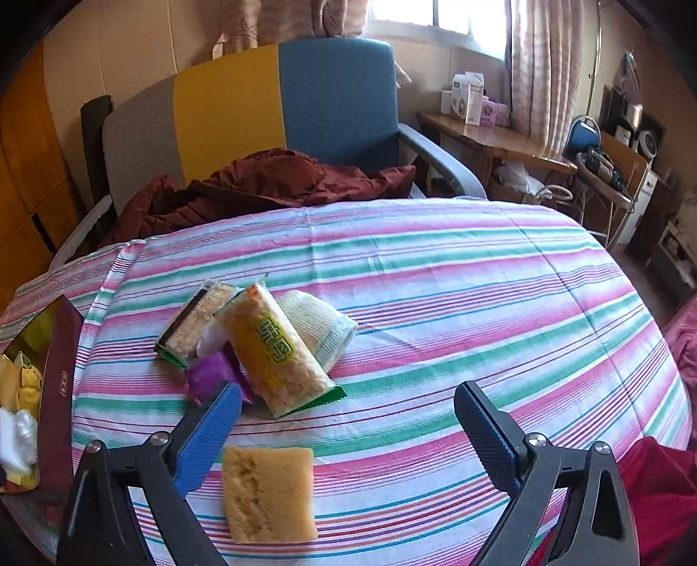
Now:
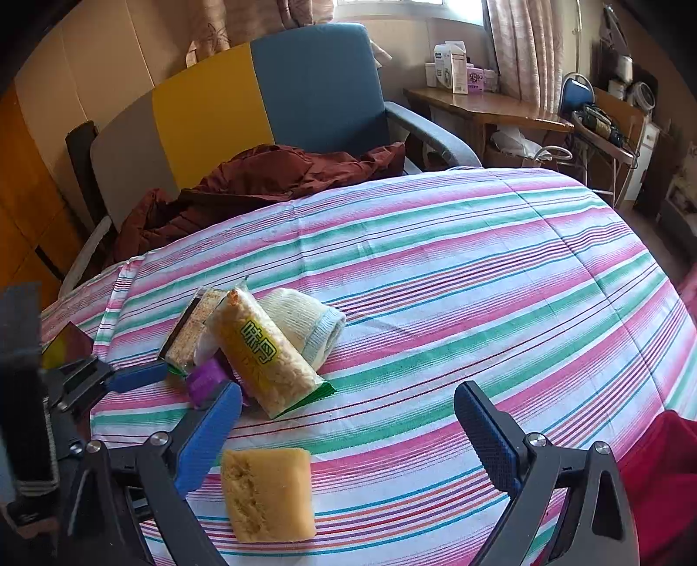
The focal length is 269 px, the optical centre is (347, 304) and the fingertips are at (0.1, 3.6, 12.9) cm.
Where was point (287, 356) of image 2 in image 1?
[302, 356]
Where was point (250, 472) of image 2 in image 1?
[255, 470]
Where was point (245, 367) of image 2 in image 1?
[255, 364]
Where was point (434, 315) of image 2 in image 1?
[438, 333]
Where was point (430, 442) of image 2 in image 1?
[430, 451]
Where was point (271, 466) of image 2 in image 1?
[279, 465]
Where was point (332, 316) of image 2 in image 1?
[346, 323]
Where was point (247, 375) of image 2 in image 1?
[256, 373]
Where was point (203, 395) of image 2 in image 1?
[205, 389]
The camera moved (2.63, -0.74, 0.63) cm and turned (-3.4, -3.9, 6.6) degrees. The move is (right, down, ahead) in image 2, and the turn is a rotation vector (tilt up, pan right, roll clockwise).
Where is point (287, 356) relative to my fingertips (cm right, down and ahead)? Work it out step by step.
Same point in image 1: (302, 356)
Lens distortion: small
Corrected for the turn = (302, 356) rotated by (3.4, 3.9, -6.6) degrees = (326, 343)
Shift in x = 326 - 287 = 39 px
Pixels from centre = 326 - 347 = -21 px
Depth = (focal length * move right - pixels from centre * move ahead) / shift = (269 * 2.63 - (-21) * 0.63) / 39 = (707.47 - (-13.23)) / 39 = 720.7 / 39 = 18.5 cm
Right of the camera ≈ -4.3 cm
Down from the camera ≈ 3.6 cm
From the fingertips = (right, down, depth) - fingertips = (-4.3, 3.6, 18.5) - (0.1, 3.6, 12.9) = (-4.4, 0.0, 5.6) cm
Between the fingers? no
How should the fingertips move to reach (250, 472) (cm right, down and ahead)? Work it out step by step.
Same point in image 1: (255, 470)
Lens distortion: too large to triangulate
Depth by eye ≈ 13.9 cm
Right of the camera ≈ -6.2 cm
Down from the camera ≈ 10.7 cm
From the fingertips = (right, down, depth) - fingertips = (-6.2, 10.7, 13.9) - (0.1, 3.6, 12.9) = (-6.3, 7.1, 1.0) cm
Between the fingers? no
